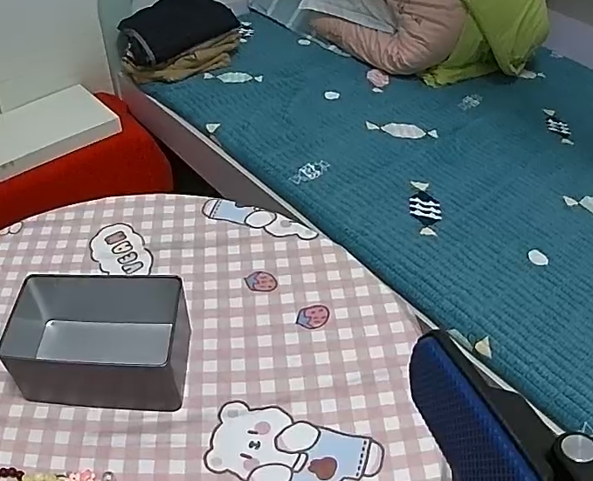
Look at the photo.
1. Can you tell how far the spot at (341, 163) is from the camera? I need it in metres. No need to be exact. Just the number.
1.2
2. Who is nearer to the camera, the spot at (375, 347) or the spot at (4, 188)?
spot at (375, 347)
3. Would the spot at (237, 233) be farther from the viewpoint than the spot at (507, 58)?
no
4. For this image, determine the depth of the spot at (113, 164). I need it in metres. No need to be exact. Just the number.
1.4
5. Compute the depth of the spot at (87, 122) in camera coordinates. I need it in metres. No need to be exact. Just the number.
1.4
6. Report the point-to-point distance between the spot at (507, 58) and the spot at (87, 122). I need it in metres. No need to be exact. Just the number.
1.2
